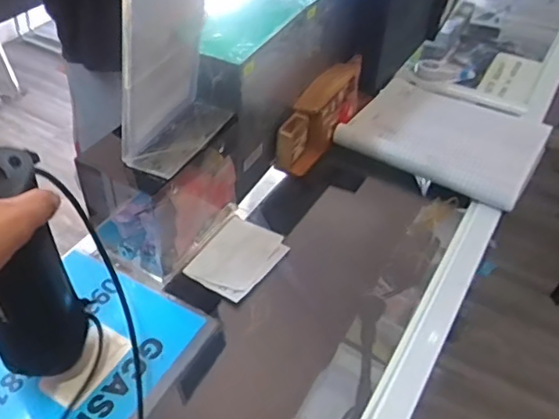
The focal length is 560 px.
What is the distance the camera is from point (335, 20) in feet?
2.696

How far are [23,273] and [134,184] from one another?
6.38 inches

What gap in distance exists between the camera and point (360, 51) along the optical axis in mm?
869

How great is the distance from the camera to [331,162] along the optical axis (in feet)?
2.726

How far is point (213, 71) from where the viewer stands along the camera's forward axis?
23.34 inches

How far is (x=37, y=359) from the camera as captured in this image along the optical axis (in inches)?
18.30

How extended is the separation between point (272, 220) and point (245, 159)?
122mm

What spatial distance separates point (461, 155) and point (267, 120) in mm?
275

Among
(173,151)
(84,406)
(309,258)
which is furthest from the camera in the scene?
(309,258)

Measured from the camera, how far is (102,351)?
0.541 meters

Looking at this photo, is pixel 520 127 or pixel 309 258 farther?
pixel 309 258

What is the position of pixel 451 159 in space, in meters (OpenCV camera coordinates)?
(0.232, -0.068, 0.774)

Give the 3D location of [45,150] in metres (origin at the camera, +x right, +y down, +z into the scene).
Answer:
(-0.976, -0.247, 2.286)

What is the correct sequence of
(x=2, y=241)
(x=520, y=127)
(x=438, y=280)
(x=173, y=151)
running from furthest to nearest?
(x=520, y=127) → (x=438, y=280) → (x=173, y=151) → (x=2, y=241)

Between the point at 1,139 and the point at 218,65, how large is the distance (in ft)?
6.733

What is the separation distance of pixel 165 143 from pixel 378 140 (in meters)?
0.338

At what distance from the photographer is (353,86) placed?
0.844 m

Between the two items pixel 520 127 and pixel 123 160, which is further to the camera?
pixel 520 127

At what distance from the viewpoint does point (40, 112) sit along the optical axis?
254.0cm

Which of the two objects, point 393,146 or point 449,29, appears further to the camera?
point 449,29

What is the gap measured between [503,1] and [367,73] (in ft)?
4.777

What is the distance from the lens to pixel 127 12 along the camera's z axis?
1.427 feet

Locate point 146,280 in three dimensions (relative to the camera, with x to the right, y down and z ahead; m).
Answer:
(-0.149, 0.080, 0.622)
